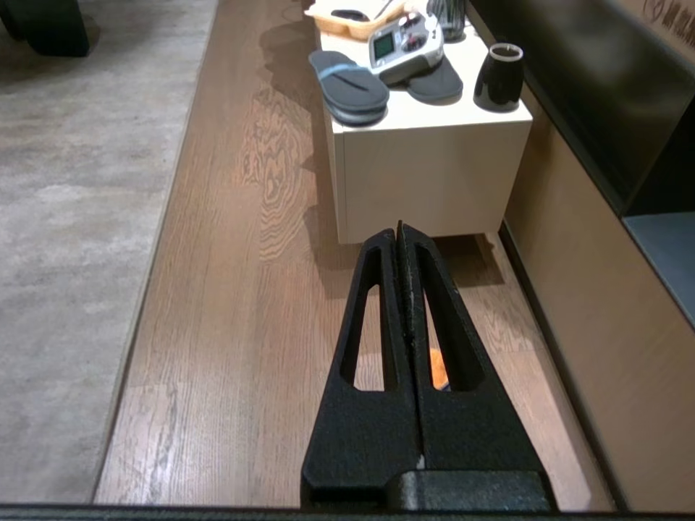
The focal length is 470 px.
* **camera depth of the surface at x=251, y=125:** 62.7 in
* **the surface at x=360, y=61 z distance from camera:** 40.2 in
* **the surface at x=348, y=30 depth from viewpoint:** 43.0 in
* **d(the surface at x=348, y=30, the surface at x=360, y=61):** 5.0 in
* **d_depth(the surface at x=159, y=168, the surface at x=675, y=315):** 31.7 in
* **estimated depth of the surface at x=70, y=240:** 48.5 in
